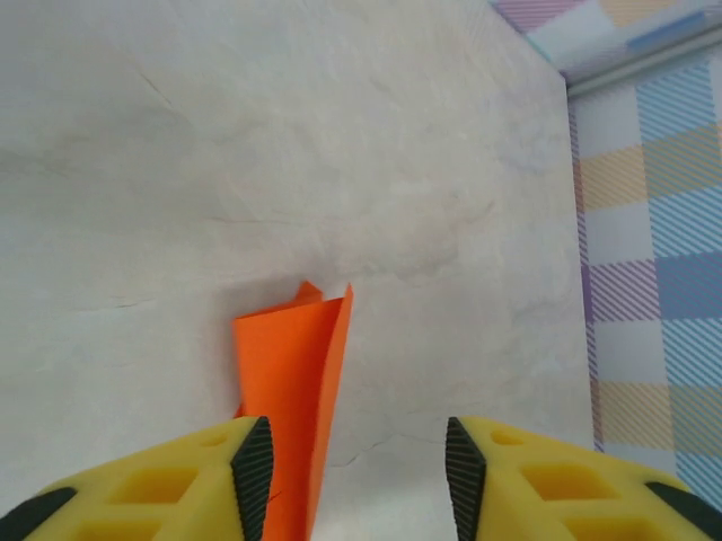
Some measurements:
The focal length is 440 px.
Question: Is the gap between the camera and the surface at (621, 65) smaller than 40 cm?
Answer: No.

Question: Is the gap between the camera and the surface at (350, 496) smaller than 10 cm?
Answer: No.

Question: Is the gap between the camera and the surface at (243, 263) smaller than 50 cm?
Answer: Yes.

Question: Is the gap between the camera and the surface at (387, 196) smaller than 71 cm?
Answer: Yes.

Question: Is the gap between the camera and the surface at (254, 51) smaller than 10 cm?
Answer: No.

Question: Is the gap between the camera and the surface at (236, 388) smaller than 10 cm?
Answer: No.

